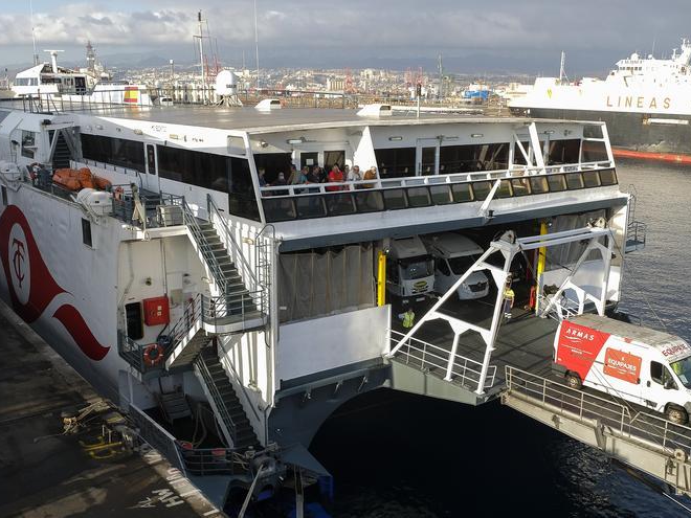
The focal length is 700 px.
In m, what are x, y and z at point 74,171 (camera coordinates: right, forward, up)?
(-9.20, 23.30, 2.99)

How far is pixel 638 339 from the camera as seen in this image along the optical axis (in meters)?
17.2

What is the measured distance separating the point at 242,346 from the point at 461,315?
26.0ft

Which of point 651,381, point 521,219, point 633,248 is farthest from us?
point 633,248

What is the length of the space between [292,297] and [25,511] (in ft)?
24.7

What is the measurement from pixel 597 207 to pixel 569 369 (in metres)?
6.24

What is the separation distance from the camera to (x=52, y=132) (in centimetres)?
2734

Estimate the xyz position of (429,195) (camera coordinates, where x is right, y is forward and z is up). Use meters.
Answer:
(2.28, 18.97, 1.73)

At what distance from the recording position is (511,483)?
822 inches

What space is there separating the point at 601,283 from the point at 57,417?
17617mm

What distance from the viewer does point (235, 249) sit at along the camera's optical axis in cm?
1757

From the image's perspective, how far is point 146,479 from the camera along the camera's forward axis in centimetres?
1407

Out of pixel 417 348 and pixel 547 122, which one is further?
pixel 547 122

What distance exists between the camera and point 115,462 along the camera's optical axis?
14.7 meters

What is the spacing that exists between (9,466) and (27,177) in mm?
14642

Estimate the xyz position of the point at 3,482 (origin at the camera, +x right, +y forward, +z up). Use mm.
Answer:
(-6935, 13845, -4547)

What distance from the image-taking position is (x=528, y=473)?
2145cm

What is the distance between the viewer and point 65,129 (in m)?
27.2

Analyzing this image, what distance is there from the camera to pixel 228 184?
17721 millimetres

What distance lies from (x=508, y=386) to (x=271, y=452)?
6.02 metres

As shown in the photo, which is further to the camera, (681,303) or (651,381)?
(681,303)

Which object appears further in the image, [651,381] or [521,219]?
[521,219]

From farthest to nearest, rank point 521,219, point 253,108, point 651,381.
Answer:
point 253,108
point 521,219
point 651,381
